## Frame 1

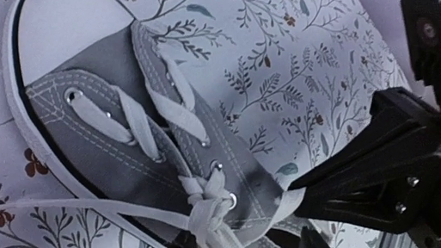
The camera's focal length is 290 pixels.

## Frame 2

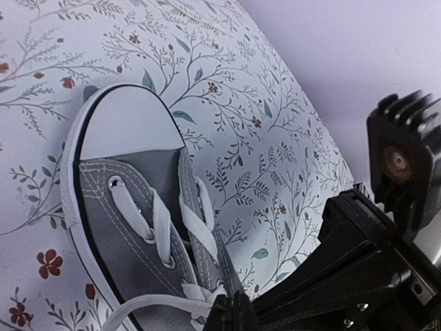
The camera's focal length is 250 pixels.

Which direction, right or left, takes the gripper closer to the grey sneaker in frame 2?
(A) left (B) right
A

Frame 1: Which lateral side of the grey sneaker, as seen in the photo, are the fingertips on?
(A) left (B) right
B

